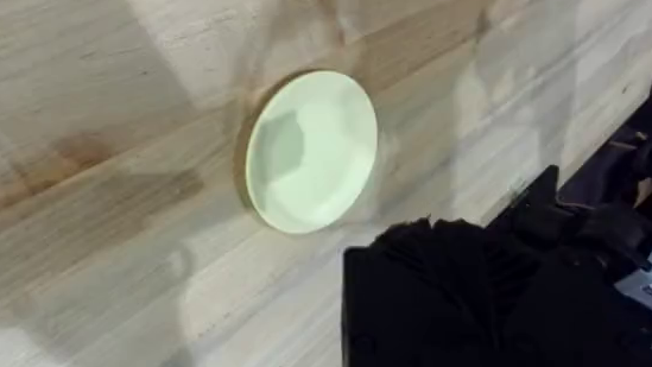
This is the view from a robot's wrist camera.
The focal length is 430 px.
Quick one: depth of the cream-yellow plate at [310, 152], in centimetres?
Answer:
30.2 cm
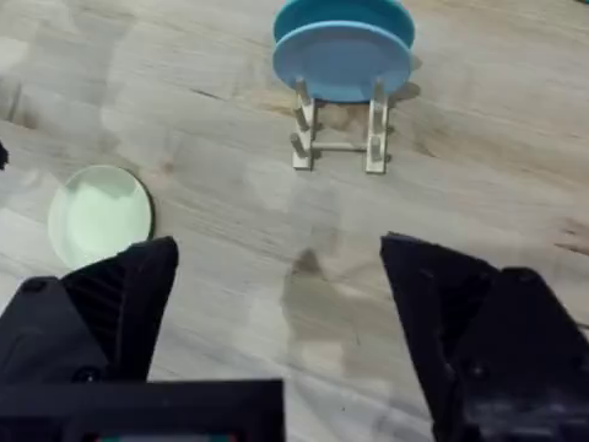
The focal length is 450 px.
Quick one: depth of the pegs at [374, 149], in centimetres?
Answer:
40.8 cm
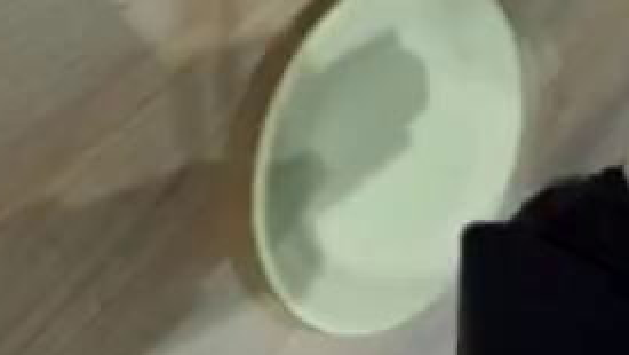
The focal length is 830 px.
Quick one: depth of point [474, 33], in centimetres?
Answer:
26.1 cm
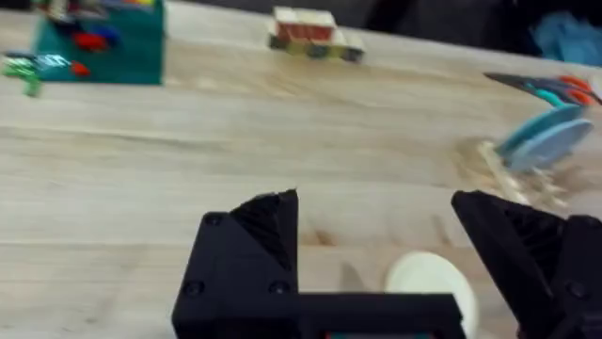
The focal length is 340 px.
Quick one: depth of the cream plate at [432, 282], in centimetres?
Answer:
42.3 cm
